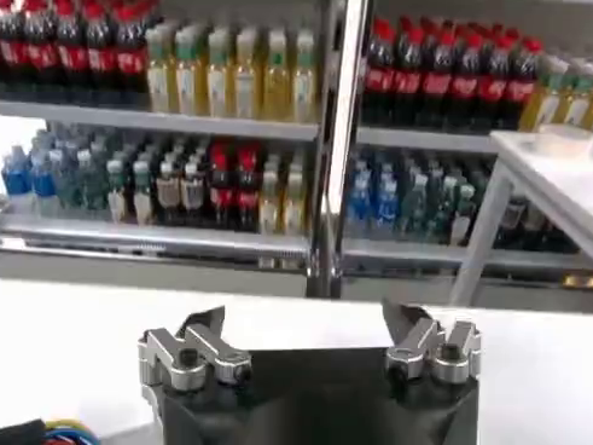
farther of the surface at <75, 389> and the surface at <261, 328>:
The surface at <261, 328>
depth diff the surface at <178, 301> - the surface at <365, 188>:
-0.79 metres
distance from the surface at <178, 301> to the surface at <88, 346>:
0.07 metres
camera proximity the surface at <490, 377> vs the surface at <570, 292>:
The surface at <490, 377>
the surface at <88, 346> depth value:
0.29 metres
